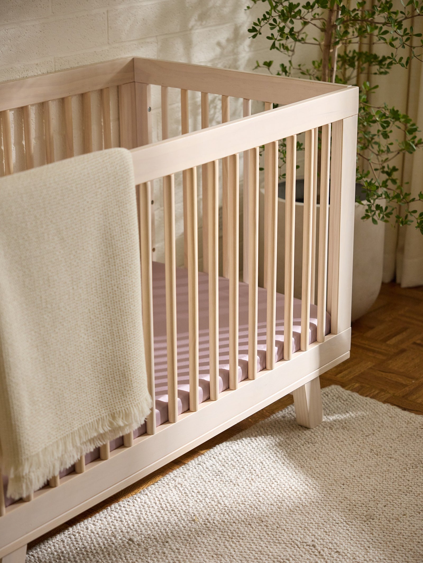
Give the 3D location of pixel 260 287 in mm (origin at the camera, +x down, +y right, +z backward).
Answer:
(16, 144, -2014)

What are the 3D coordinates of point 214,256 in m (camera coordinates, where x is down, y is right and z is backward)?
(-0.05, 0.01, -1.29)

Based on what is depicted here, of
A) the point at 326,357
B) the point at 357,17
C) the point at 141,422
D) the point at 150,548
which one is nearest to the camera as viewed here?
the point at 141,422

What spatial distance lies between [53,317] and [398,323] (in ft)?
5.13

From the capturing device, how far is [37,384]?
101 centimetres

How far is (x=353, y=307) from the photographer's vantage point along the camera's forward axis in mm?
2223

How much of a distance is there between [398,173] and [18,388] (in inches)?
75.2

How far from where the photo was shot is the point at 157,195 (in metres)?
2.10

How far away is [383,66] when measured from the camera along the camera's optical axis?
2158 millimetres

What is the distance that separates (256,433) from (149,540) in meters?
0.45

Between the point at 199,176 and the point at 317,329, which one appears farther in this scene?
the point at 199,176

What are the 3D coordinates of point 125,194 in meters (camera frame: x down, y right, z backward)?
(-0.13, -0.13, -1.05)

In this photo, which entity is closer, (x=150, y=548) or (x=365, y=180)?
(x=150, y=548)

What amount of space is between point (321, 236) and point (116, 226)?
0.61 m

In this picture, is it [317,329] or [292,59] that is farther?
[292,59]

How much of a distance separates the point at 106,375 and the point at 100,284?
15cm

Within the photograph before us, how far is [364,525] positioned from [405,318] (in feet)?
3.44

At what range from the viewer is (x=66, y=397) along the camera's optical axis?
1.06 metres

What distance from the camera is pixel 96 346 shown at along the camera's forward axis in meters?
1.08

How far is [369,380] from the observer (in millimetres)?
1988

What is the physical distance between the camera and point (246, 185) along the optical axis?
5.70ft

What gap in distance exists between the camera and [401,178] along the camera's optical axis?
253 cm

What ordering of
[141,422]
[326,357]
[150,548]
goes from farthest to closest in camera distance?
[326,357] → [150,548] → [141,422]
